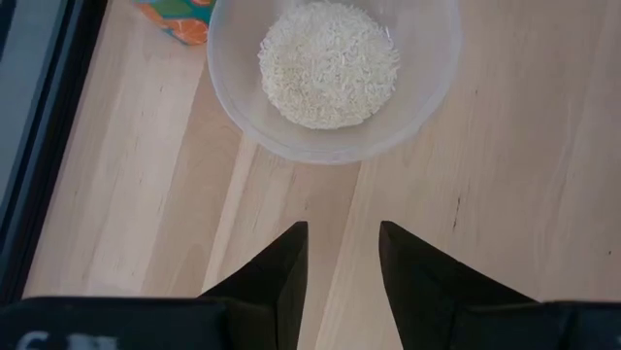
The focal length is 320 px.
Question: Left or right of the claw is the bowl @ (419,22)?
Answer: right

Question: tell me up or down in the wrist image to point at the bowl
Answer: up

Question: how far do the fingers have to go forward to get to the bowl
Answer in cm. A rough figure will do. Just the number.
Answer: 13

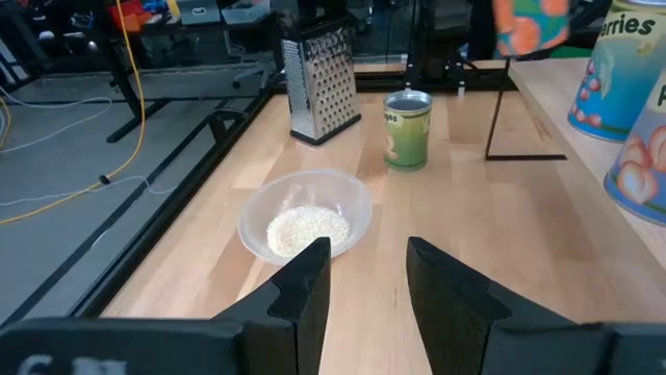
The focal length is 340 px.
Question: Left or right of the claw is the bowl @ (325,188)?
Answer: left

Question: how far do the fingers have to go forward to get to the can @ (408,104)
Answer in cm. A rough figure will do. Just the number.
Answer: 39

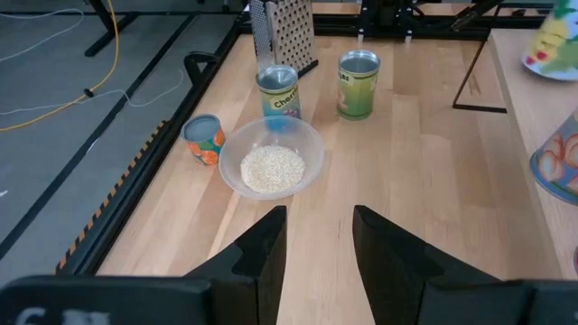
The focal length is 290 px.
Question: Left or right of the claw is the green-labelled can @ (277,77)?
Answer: left

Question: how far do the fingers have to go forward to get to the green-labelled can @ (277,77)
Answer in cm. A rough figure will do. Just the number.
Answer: 40

